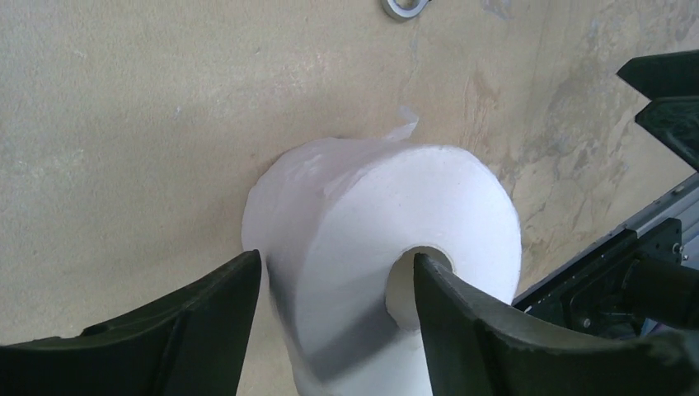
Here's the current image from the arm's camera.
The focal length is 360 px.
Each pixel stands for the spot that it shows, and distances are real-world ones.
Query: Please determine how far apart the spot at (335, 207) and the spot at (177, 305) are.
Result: Approximately 5.5 centimetres.
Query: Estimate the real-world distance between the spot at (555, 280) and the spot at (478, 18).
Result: Approximately 25.4 centimetres.
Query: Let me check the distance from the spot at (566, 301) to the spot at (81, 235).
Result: Approximately 39.4 centimetres.
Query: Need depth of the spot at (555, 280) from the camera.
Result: Approximately 34.8 centimetres.
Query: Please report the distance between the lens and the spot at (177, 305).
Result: Approximately 8.7 centimetres.
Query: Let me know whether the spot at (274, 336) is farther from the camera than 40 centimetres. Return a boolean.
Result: False
